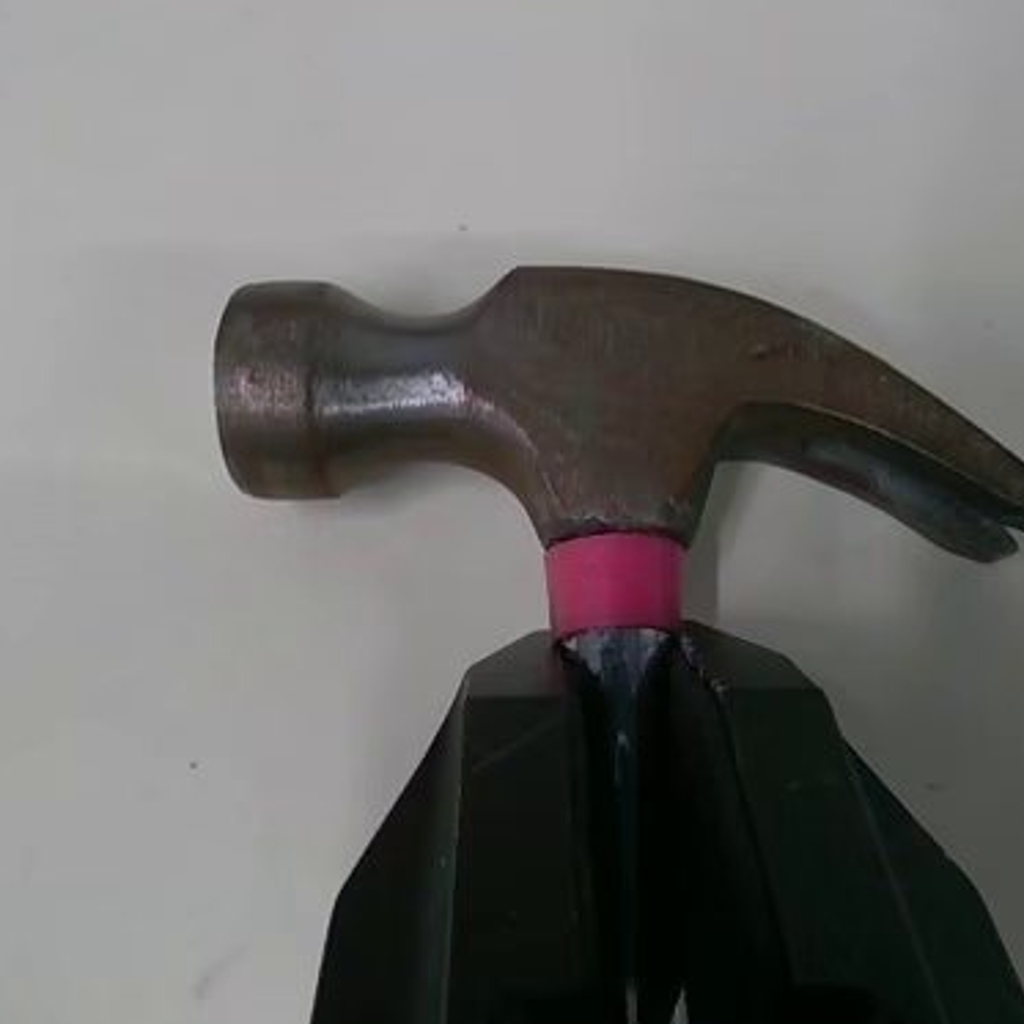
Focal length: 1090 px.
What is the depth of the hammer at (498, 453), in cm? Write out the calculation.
True span ~ 6.6 cm
Opposite edges: (230, 470), (972, 425)
Span in the image = sqrt((972 - 230)**2 + (470 - 425)**2) = 743 px
Distance from the camera = focal length * true span / span in the image = 1090 * 6.6 / 743 = 9.7 cm
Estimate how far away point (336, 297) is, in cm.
9.8
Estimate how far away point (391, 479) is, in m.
0.109
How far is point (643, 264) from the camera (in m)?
0.107
